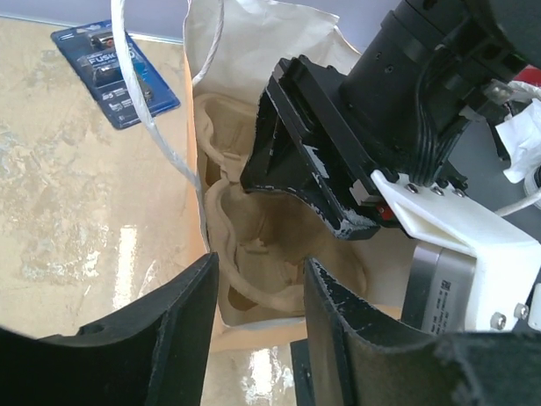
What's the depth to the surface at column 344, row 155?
~5.7 in

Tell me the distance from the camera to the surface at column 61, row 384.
~1.7 in

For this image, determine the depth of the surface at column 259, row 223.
~10.0 in

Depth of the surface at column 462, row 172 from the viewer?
~23.4 in

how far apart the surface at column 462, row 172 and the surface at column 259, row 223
~19.3 in

